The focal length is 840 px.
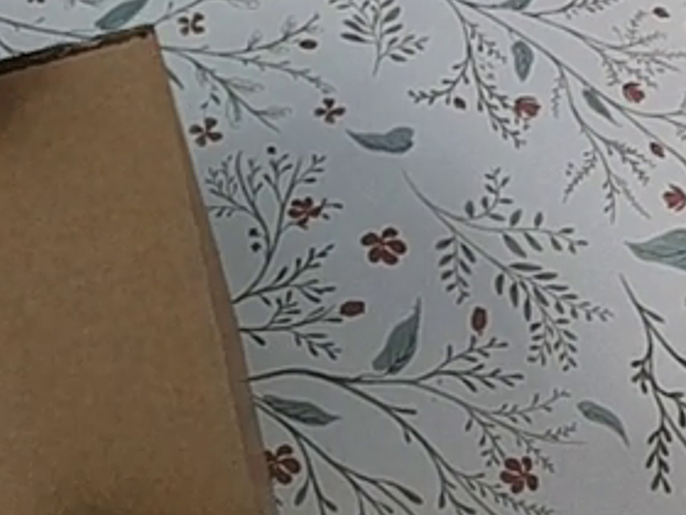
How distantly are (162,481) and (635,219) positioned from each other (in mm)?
268

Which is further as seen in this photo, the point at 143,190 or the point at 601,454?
the point at 601,454

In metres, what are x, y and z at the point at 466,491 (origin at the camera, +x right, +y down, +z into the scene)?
(0.045, 0.085, 0.296)

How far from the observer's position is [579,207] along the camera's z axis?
342 millimetres

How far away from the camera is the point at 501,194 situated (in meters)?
0.345

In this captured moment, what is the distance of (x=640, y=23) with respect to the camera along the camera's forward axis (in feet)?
1.258

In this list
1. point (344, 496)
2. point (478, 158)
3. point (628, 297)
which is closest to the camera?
point (344, 496)

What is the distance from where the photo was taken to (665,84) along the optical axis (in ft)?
1.207

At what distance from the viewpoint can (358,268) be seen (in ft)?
1.087

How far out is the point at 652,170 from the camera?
349mm

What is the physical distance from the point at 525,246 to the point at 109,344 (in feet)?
0.765

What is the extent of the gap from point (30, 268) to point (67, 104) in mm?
34

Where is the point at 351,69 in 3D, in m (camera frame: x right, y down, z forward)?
(0.004, -0.084, 0.372)

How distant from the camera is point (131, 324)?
0.133 metres

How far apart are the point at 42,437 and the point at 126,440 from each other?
0.014m

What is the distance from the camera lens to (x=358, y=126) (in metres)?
0.359

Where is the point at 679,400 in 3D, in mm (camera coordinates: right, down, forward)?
(132, 58, 308)

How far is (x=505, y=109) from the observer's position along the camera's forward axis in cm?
36.3

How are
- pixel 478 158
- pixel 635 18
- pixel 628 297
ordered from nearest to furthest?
1. pixel 628 297
2. pixel 478 158
3. pixel 635 18

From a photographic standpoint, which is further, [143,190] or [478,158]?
[478,158]

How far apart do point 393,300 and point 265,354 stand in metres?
0.053

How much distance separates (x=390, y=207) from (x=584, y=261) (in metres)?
0.083

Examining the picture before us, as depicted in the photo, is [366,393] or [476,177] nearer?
[366,393]
